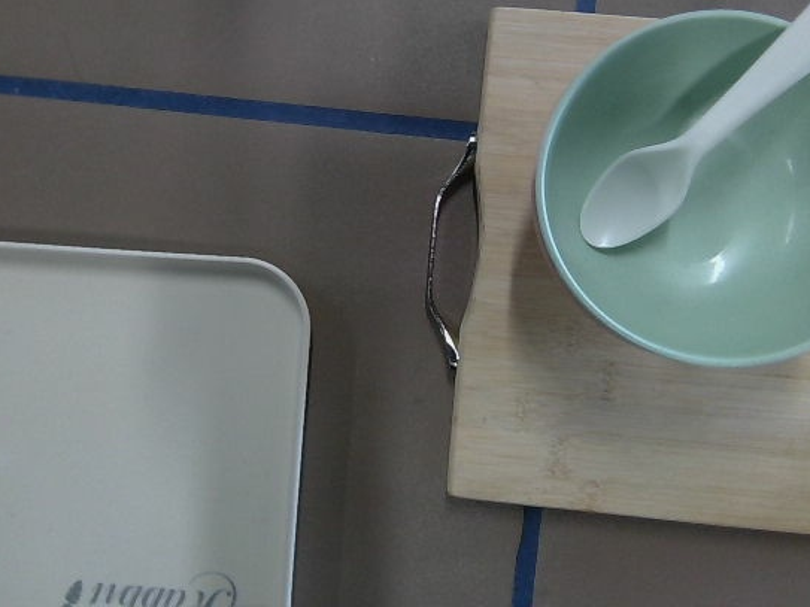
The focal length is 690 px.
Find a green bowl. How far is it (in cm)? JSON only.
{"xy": [776, 249], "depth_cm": 29.5}
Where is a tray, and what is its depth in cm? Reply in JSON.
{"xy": [123, 387], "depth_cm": 34.9}
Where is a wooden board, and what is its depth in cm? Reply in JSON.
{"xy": [573, 419], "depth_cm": 32.8}
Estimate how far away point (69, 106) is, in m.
0.357
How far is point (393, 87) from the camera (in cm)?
35.2
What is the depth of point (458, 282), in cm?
34.6
